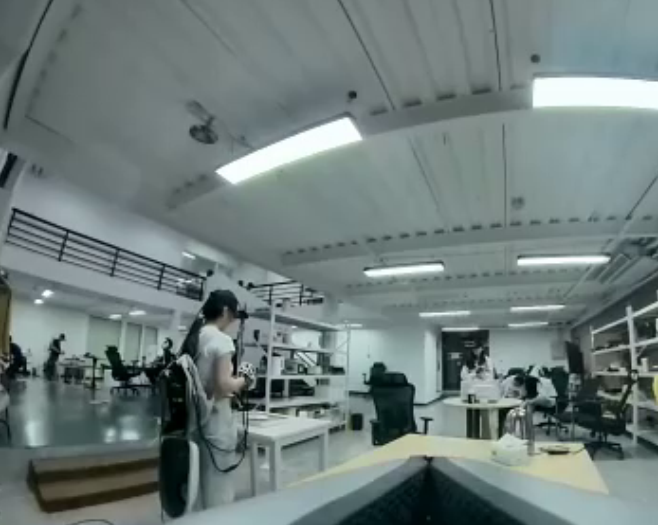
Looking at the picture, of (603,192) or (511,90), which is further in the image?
(603,192)

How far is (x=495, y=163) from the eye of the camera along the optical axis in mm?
2178

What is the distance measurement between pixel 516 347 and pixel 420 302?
2259 mm

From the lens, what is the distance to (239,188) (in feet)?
10.385

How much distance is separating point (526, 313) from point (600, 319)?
60.53 inches

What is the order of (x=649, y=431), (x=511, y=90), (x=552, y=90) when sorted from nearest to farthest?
(x=552, y=90)
(x=511, y=90)
(x=649, y=431)

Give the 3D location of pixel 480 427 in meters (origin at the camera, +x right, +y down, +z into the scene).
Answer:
(1.832, 2.085, 2.856)

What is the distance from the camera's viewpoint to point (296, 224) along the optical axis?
3.802 m

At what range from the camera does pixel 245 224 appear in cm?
394.0

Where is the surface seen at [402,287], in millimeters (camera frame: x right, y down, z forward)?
(1307, 424, 5039)

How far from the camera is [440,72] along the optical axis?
1.578 meters

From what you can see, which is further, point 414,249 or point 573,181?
point 414,249

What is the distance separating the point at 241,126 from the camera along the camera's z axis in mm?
2302

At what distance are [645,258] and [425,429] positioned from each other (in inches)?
149.42

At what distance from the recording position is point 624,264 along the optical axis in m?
2.697

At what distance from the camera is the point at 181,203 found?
3162 millimetres

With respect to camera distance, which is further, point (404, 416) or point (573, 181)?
point (404, 416)

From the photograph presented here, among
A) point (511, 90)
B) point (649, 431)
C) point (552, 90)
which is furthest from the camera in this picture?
point (649, 431)

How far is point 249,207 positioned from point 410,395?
285.4cm

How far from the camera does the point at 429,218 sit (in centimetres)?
323.3

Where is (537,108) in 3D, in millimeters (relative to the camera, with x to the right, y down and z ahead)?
(1157, -1006, 1373)

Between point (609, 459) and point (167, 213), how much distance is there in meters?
5.896

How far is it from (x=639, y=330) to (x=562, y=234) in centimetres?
224.8
